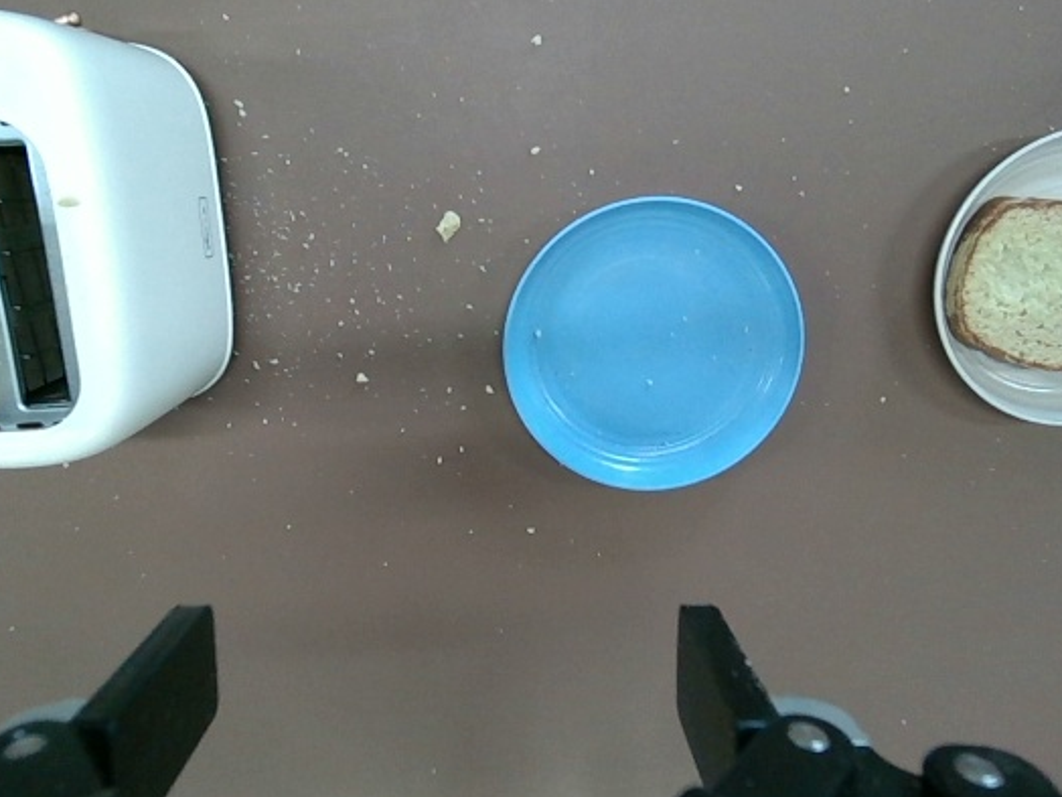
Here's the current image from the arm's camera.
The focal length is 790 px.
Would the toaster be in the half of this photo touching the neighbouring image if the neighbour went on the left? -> Yes
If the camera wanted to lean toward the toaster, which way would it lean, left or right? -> Left
